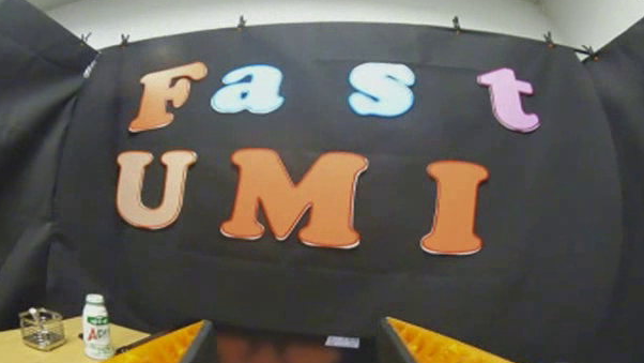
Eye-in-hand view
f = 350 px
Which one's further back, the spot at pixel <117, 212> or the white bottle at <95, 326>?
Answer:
the spot at pixel <117, 212>
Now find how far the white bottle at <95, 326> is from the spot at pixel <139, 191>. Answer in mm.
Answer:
511 millimetres
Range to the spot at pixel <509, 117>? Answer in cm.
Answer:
89.8 centimetres
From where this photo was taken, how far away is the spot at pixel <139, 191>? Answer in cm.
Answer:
96.7 centimetres
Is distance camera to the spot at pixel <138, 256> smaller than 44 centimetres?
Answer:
no
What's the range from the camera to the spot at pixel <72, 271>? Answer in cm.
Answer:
93.8 centimetres
